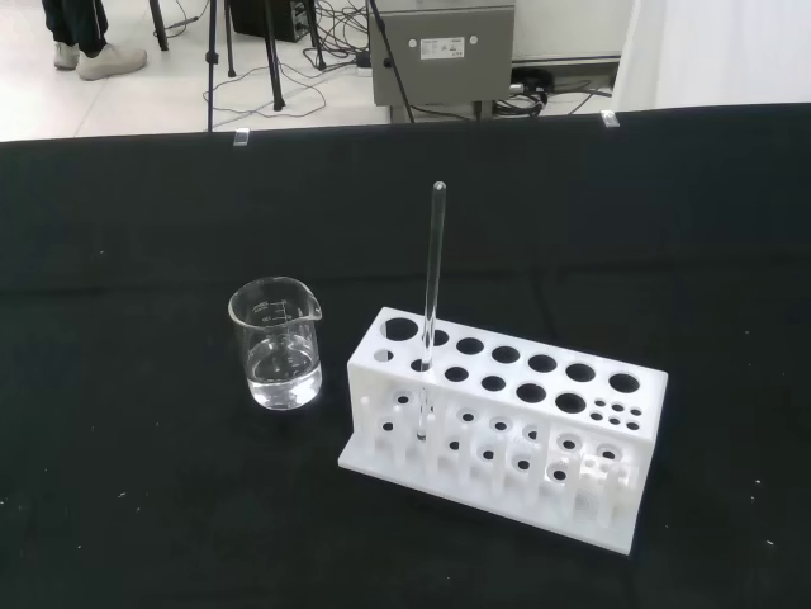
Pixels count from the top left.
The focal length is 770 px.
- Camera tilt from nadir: 50 degrees
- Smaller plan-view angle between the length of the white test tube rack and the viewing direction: 67 degrees
